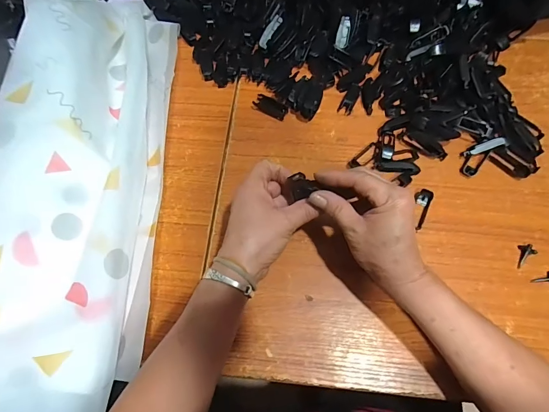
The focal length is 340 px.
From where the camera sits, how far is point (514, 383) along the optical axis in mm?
274

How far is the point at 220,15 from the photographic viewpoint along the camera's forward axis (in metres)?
0.499

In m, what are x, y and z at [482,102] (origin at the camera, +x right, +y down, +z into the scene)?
(0.268, -0.133, 0.438)

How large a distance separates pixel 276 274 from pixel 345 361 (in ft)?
0.382

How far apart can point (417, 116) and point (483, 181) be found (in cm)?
11.6

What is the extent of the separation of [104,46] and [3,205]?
0.819ft

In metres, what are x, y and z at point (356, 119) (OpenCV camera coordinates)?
(0.113, -0.119, 0.470)

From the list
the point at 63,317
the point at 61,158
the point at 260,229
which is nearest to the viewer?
the point at 260,229

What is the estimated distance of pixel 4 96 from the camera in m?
0.384

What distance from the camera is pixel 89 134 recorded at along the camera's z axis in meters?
0.414

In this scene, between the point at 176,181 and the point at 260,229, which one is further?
the point at 176,181

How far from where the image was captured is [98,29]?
17.62 inches

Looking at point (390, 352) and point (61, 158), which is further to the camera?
point (61, 158)

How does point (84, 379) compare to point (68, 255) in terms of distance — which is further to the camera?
point (68, 255)

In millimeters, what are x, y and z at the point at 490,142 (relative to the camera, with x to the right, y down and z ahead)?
(272, -79, 427)

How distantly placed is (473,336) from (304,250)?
182 millimetres

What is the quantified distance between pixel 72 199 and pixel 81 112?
105 mm

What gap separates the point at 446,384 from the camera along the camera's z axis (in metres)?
0.341

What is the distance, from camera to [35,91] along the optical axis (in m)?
0.388

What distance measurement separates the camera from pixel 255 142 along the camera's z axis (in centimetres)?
45.7

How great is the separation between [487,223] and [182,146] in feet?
1.302

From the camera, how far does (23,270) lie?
362mm

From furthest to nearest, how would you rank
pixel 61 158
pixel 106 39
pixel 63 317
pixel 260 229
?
pixel 106 39
pixel 61 158
pixel 63 317
pixel 260 229
